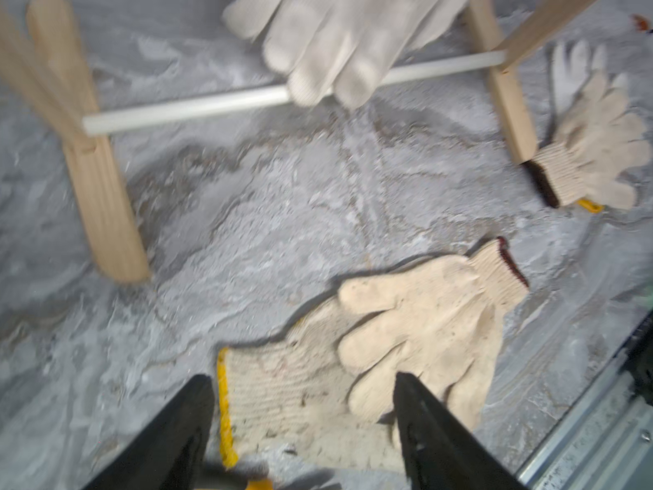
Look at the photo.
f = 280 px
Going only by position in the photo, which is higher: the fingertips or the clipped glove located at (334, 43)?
the clipped glove located at (334, 43)
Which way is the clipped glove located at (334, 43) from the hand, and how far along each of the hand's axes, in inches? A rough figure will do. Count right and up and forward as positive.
[1, 4, 7]
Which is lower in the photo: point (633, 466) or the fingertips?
point (633, 466)
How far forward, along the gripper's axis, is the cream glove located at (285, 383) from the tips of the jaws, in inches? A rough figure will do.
3
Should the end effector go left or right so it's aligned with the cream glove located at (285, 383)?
left
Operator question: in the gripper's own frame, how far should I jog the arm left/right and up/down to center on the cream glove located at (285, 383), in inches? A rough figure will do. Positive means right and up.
[-1, -4]
